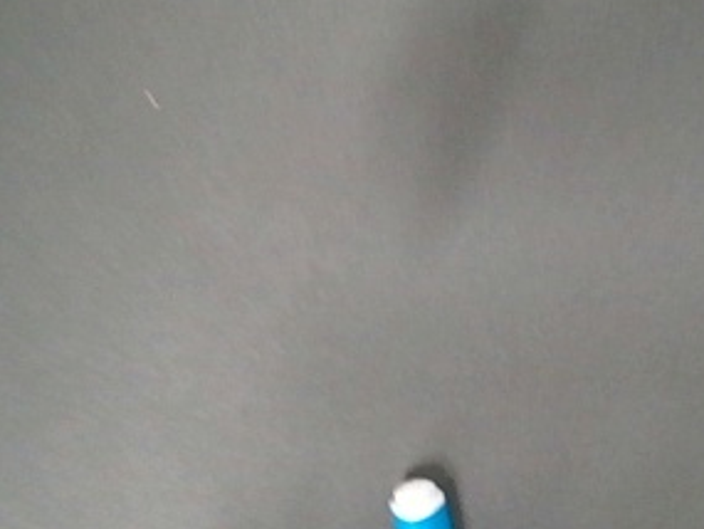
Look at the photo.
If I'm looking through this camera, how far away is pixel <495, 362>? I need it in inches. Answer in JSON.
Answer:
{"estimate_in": 10.3}
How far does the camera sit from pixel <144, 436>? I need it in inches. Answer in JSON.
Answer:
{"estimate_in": 11.1}
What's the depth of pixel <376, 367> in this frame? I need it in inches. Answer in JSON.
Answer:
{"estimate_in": 10.5}
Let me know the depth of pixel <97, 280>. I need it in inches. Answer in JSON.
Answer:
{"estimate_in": 10.6}
